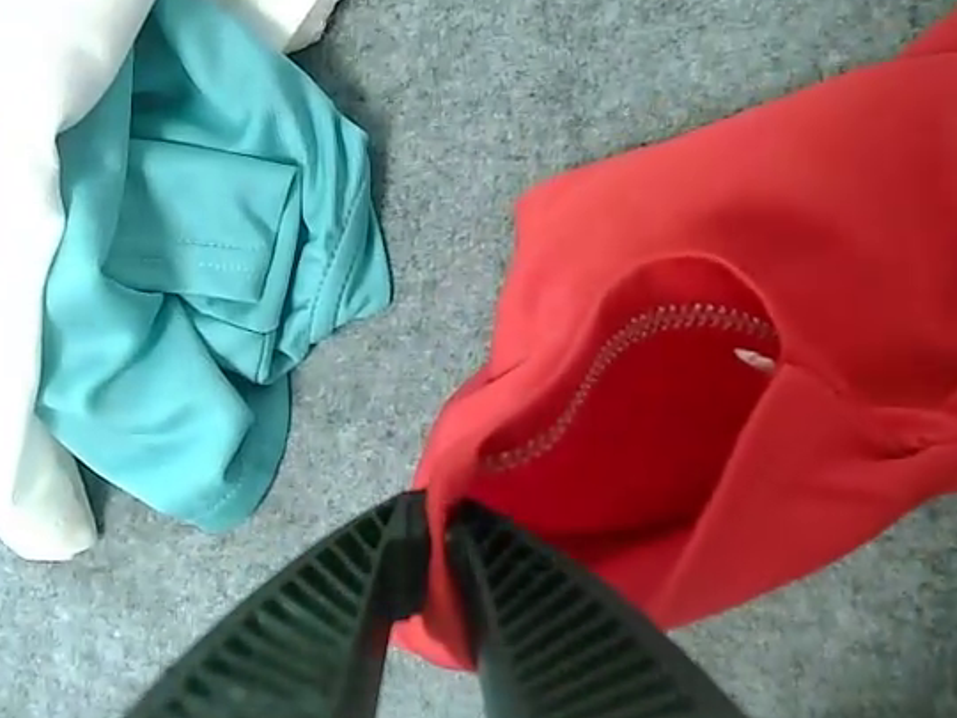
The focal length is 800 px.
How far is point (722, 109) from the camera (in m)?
0.237
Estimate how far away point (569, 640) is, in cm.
9.6
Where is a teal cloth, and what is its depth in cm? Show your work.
Location: (224, 241)
Endpoints: (74, 452), (312, 82)
Size in pixels = √((312 − 74)² + (452 − 82)²) = 440 px
Actual size ≈ 14.0 cm
Depth = focal length × actual size / size in pixels = 800 × 14.0 / 440 = 25.5 cm
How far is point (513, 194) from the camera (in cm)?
25.3
